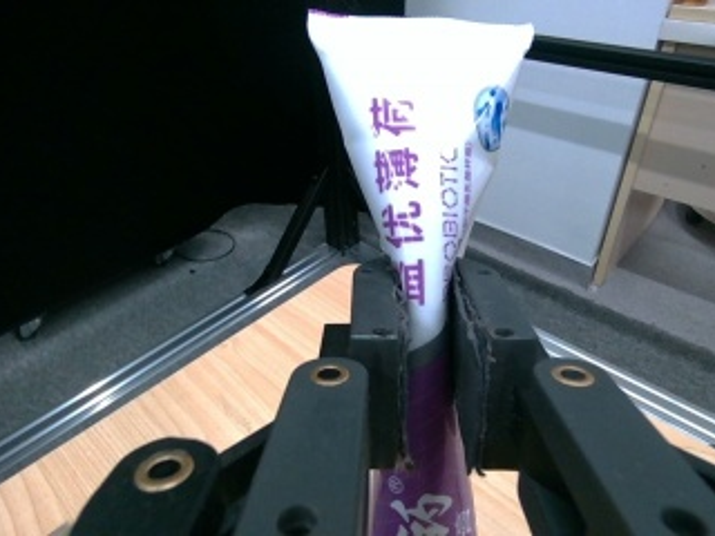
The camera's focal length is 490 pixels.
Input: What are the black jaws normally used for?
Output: They are used to grip and hold objects.
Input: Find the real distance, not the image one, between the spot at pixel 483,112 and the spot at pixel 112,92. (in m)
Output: roughly 1.40 m
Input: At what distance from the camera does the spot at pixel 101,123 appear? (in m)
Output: Roughly 1.27 m.
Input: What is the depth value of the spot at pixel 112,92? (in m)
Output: Looks like 1.26 m.
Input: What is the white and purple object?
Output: A squeezable tube, likely toothpaste
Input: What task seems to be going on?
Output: Gripping a tube upright
